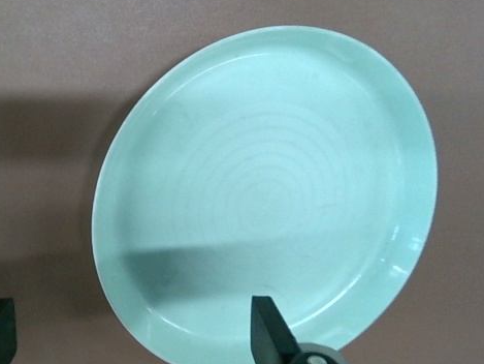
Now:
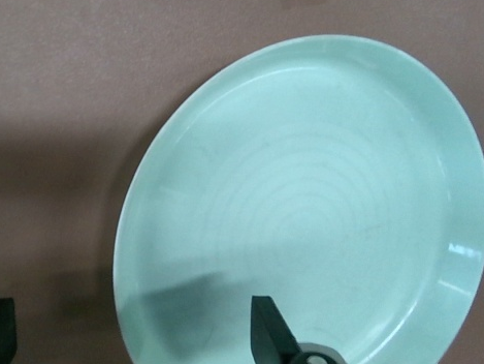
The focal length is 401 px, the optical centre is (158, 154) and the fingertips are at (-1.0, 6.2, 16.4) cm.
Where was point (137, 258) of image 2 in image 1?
[115, 210]
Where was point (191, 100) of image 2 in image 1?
[177, 70]
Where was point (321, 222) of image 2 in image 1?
[283, 194]
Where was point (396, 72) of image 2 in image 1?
[369, 70]
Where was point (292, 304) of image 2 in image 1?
[249, 264]
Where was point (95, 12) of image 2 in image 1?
out of view
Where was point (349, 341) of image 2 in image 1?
[294, 300]
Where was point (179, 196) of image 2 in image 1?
[158, 157]
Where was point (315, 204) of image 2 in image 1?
[280, 177]
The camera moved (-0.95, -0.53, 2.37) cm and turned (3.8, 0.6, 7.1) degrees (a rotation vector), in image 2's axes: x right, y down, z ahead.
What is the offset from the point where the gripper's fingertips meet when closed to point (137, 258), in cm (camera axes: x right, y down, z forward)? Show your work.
Same point in image 1: (115, 210)
Lens distortion: small
With the camera's turn undone = (115, 210) rotated by (-3.8, -0.6, -7.1) degrees = (119, 243)
Parallax in x = 119 - 137 = -18 px
Pixels from centre = 119 - 158 = -39 px
Depth = (focal length · move right - pixels from centre · move ahead) / parallax = (401 · (-0.95) - (-39) · 2.37) / (-18) = (-380.95 - (-92.43)) / (-18) = -288.52 / (-18) = 16.0 cm
Right of the camera = (x - centre x) · depth / focal length = (137 - 158) · 16.0 / 401 = -0.8 cm
Down from the camera = (y - centre y) · depth / focal length = (258 - 154) · 16.0 / 401 = 4.1 cm
Offset = (right, down, depth) - fingertips = (-0.8, 4.1, 16.0) - (-1.0, 6.2, 16.4) = (0.2, -2.1, -0.4) cm
Between the fingers? no
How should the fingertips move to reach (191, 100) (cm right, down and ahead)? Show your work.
Same point in image 1: (177, 70)
Lens distortion: small
With the camera's turn undone = (177, 70) rotated by (-3.8, -0.6, -7.1) degrees = (164, 96)
Parallax in x = 164 - 191 = -27 px
Pixels from centre = 164 - 158 = 6 px
Depth = (focal length · move right - pixels from centre · move ahead) / parallax = (401 · (-0.95) - 6 · 2.37) / (-27) = (-380.95 - 14.22) / (-27) = -395.17 / (-27) = 14.6 cm
Right of the camera = (x - centre x) · depth / focal length = (191 - 158) · 14.6 / 401 = 1.2 cm
Down from the camera = (y - centre y) · depth / focal length = (100 - 154) · 14.6 / 401 = -2.0 cm
Offset = (right, down, depth) - fingertips = (1.2, -2.0, 14.6) - (-1.0, 6.2, 16.4) = (2.2, -8.2, -1.8) cm
Between the fingers? no
